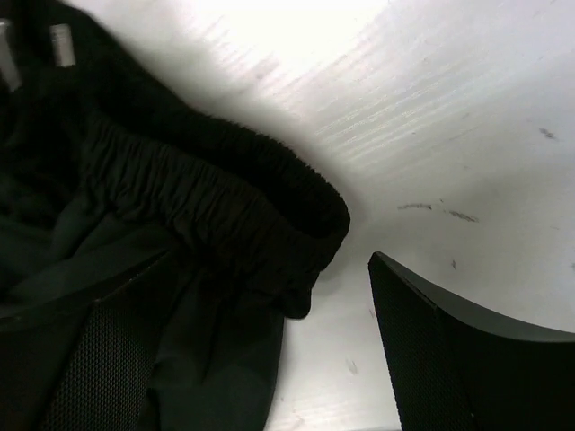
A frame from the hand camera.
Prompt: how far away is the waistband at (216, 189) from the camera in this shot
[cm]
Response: About 15.3cm.

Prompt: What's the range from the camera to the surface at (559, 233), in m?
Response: Roughly 0.149m.

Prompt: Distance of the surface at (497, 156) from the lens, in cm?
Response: Around 14.3cm.

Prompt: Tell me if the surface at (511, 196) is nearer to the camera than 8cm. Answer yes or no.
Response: No.

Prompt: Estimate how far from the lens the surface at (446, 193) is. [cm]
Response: Maybe 15.5cm.

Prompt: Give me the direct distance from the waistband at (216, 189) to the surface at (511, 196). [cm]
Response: It comes to 12.6cm.

